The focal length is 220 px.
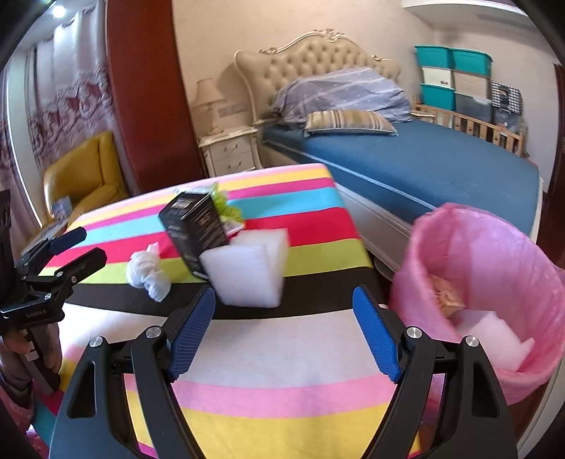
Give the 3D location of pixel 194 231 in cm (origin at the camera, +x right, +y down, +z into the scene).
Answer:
(-7.4, -0.2, 16.9)

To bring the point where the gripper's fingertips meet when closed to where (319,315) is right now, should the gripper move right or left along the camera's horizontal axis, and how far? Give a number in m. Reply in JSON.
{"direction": "right", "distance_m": 0.028}

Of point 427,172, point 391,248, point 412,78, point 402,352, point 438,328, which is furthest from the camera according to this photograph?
point 412,78

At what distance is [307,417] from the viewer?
104 millimetres

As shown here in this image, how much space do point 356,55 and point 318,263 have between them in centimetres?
258.5

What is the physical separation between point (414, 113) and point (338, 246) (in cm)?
302.9

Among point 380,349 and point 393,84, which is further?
point 393,84

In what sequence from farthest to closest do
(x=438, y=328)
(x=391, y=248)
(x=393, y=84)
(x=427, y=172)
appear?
(x=393, y=84) → (x=391, y=248) → (x=427, y=172) → (x=438, y=328)

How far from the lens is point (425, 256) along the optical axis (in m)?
0.221

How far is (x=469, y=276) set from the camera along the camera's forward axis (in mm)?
240

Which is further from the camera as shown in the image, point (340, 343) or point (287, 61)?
point (287, 61)

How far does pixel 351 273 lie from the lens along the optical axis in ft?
0.658

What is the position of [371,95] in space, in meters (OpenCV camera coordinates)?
(0.735, -1.163, 1.447)

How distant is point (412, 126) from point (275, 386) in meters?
1.880

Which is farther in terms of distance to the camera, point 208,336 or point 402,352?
point 208,336

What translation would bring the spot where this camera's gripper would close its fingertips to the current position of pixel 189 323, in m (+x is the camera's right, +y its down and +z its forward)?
(-0.042, 0.002, -0.047)

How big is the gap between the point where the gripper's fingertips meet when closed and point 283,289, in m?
0.070

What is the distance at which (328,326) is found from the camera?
0.161 m

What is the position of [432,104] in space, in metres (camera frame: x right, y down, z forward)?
(2.158, -1.883, 2.200)

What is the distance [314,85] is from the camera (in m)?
1.385

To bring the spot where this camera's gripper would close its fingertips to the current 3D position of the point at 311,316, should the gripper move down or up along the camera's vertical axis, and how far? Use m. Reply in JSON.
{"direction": "down", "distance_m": 0.032}

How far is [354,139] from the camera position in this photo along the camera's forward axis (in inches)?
41.77

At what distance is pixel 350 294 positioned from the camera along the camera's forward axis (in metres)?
0.181

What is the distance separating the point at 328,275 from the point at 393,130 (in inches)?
49.53

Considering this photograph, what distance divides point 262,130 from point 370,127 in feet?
3.365

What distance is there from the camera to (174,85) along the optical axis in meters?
0.570

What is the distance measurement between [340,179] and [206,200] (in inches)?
36.95
